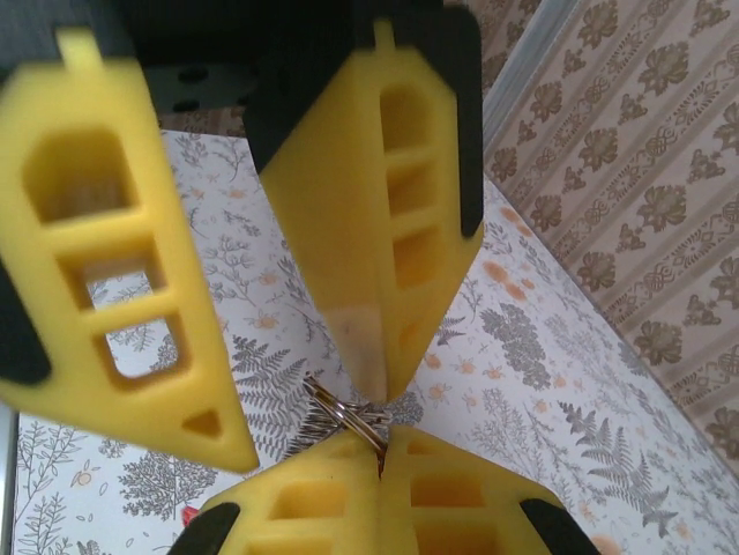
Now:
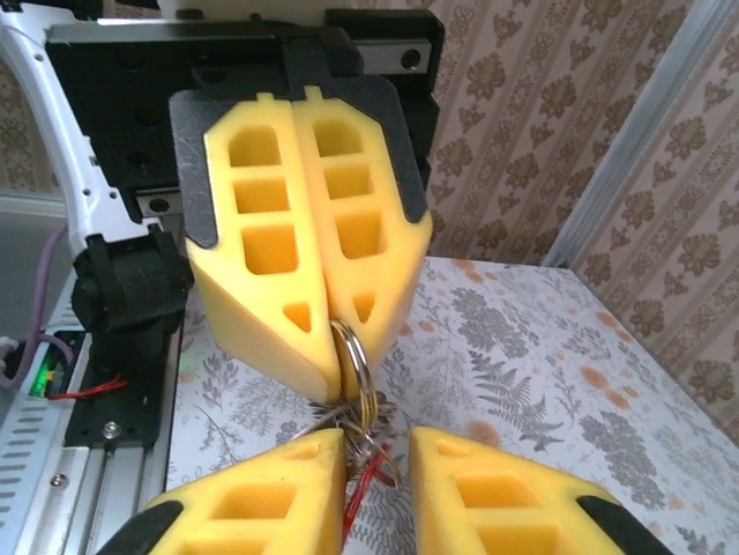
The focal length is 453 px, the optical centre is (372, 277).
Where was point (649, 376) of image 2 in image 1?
[545, 268]
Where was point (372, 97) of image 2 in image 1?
moved
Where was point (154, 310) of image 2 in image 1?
moved
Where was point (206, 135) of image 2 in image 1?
moved
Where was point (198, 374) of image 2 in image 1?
hidden
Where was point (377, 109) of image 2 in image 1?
moved
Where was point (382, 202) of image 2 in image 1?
moved
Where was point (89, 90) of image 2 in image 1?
moved
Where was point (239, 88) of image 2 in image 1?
moved
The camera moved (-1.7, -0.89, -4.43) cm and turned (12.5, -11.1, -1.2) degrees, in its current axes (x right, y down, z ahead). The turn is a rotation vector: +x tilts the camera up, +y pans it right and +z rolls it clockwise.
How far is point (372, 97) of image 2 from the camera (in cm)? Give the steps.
Same point in image 1: it moved, so can't triangulate
Estimated depth ≈ 10.6 cm
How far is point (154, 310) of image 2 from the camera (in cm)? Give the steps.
Same point in image 1: it moved, so can't triangulate
Estimated depth ≈ 37.6 cm
